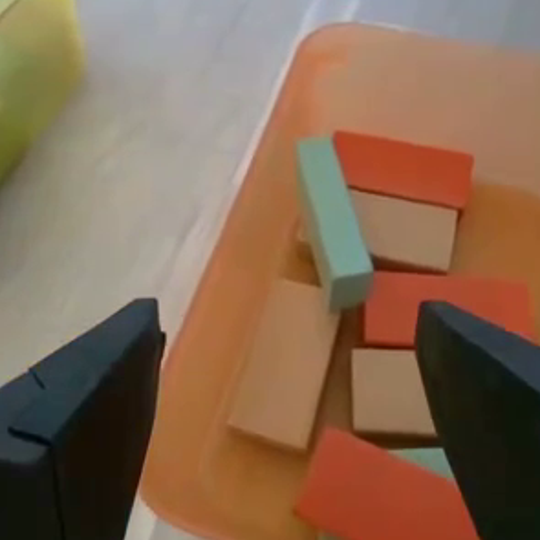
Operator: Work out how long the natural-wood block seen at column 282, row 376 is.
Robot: It comes to about 5.9 cm.
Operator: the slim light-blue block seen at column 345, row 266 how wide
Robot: Around 1.8 cm across.
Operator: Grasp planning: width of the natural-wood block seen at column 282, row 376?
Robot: The natural-wood block seen at column 282, row 376: about 2.8 cm.
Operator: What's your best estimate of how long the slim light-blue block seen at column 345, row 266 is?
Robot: It comes to about 6.4 cm.
